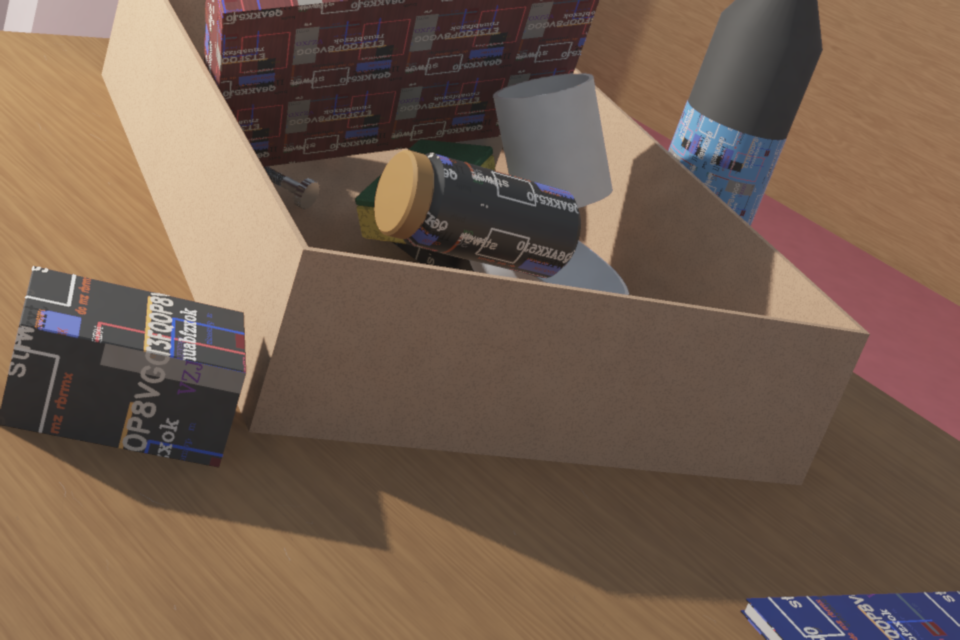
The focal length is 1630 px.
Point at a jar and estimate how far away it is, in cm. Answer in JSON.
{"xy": [477, 214], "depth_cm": 103.1}
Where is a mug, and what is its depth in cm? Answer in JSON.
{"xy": [555, 135], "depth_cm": 116.8}
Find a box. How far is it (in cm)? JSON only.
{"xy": [125, 368], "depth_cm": 87.0}
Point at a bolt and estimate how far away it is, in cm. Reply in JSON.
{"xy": [299, 190], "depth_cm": 128.0}
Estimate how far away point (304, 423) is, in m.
0.96
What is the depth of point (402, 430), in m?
0.99
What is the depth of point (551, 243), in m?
1.06
